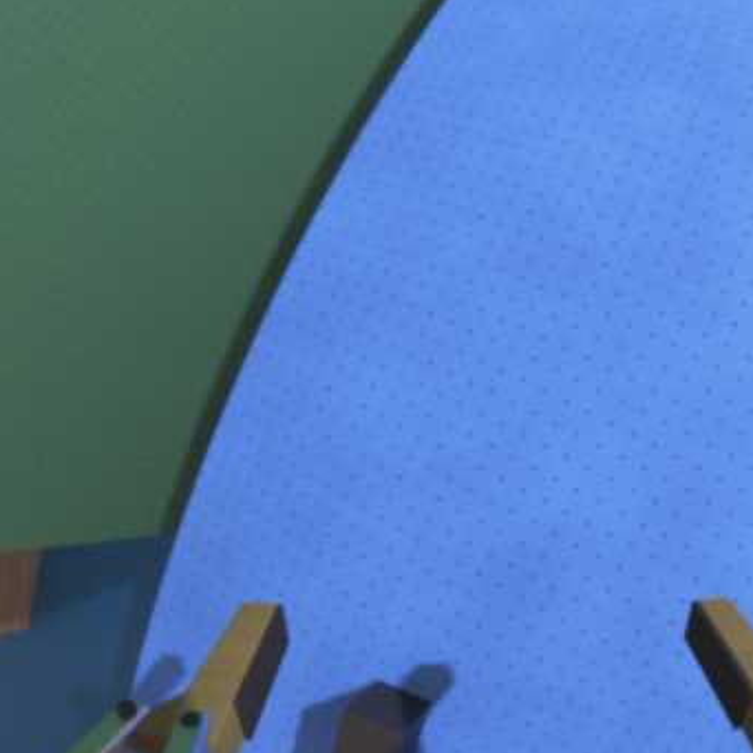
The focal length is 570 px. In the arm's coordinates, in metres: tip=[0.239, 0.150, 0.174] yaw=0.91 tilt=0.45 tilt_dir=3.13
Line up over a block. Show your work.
Block: pixel (378, 736)
Where the gripper would land: (546, 559)
Offset right in the image: about -0.065 m
Offset up in the image: about -0.076 m
Image right, in the arm's axes = (cos(yaw), sin(yaw)) = (cos(0.91), sin(0.91)) = (0.614, 0.790)
Image up, in the arm's axes = (-sin(yaw), cos(yaw)) = (-0.790, 0.614)
Move = offset right * image right + offset up * image up = -0.065 * (0.614, 0.790) + (-0.076) * (-0.790, 0.614) = (0.020, -0.098) m
Target = tip + move = (0.239, 0.150) + (0.020, -0.098) = (0.259, 0.052) m
Length of the move = sqrt(0.020^2 + (-0.098)^2) = 0.100 m
Lined up before the move (within 0.02 m)? 0.100 >= 0.02, so no
